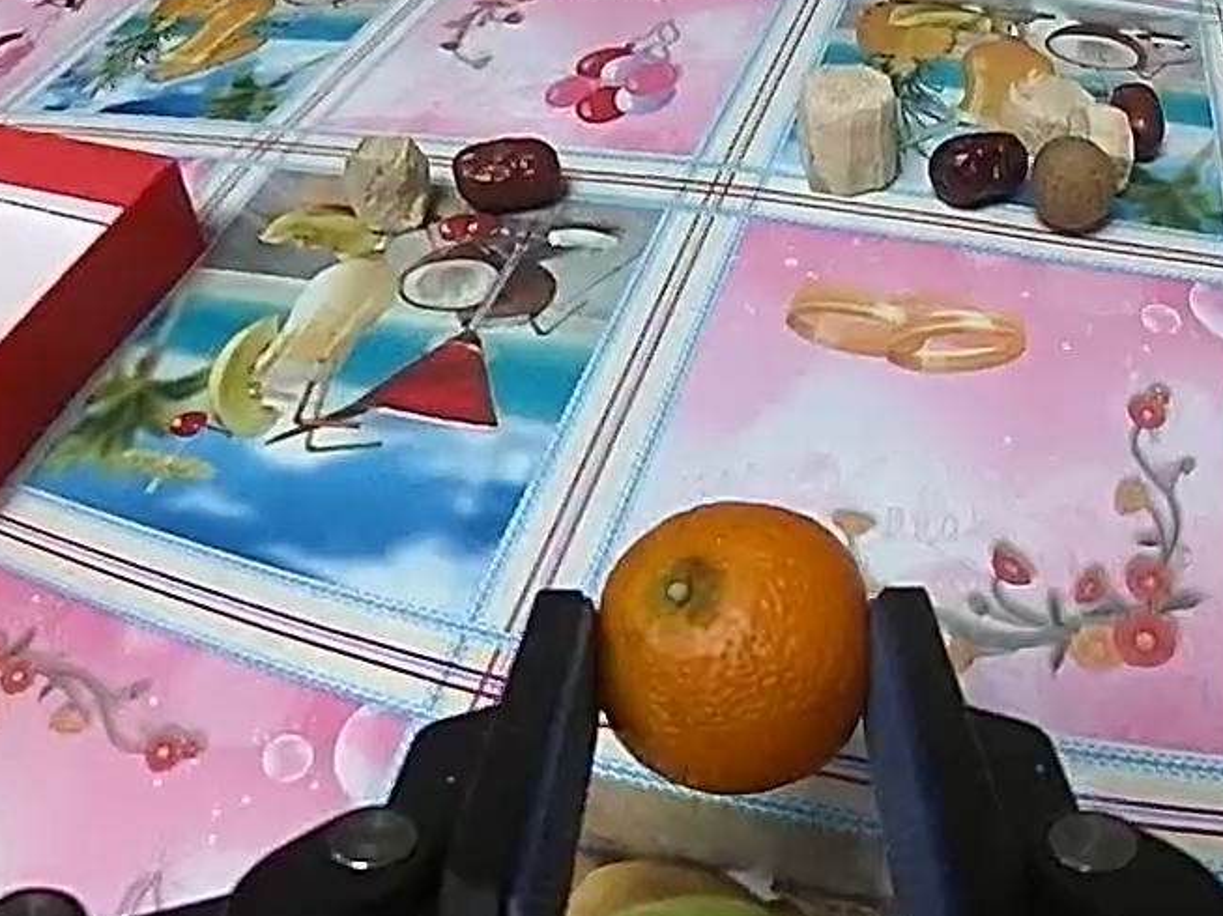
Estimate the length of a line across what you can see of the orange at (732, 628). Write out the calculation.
True size ~ 3.0 cm
Opposite edges: (732, 500), (732, 795)
Size in pixels = 795 - 500 = 295 px
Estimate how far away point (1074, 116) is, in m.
0.284
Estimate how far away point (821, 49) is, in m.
0.348
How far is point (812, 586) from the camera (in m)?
0.110
